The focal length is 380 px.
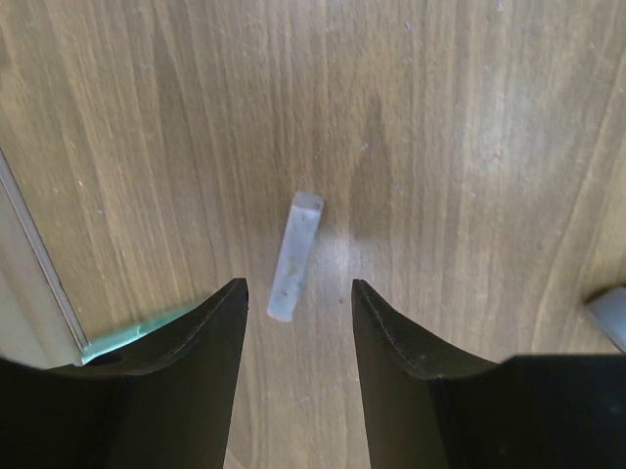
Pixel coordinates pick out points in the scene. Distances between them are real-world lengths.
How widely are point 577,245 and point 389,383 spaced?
13.6 cm

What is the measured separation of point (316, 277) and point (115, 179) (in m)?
0.100

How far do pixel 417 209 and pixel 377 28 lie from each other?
71 millimetres

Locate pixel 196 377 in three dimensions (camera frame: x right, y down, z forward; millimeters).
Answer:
(-27, 31, 86)

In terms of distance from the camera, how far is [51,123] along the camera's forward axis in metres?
0.159

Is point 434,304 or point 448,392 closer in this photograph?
point 448,392

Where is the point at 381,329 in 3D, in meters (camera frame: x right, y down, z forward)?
(0.016, 0.022, 0.093)

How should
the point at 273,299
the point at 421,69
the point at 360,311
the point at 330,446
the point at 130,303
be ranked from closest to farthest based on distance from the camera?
the point at 360,311, the point at 421,69, the point at 273,299, the point at 130,303, the point at 330,446

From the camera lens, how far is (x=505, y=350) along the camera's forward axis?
7.52 inches

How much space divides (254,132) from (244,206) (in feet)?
0.108

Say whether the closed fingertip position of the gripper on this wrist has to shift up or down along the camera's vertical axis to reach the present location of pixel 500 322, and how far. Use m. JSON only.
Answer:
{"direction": "down", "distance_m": 0.022}

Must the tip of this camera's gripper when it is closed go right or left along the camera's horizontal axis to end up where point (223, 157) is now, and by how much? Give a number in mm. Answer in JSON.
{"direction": "left", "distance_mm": 32}

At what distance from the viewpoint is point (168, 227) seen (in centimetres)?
17.6

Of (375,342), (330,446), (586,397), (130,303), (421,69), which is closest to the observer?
(586,397)

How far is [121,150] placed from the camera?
6.38 inches

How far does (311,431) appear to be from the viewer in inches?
9.00

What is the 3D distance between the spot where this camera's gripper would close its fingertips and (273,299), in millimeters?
21

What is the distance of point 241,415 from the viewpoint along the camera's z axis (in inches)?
8.98

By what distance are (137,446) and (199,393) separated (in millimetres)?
26

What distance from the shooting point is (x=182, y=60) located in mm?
144

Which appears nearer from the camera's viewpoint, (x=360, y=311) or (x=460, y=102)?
(x=360, y=311)

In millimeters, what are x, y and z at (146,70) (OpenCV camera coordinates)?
(-66, -65, 147)

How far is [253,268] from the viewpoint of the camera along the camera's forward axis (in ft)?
0.597

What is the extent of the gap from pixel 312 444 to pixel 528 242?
0.171 m

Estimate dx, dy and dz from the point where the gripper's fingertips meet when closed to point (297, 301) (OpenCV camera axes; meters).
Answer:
(-0.002, 0.012, 0.039)

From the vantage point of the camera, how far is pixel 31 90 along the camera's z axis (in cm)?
15.4

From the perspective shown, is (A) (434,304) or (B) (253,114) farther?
(A) (434,304)
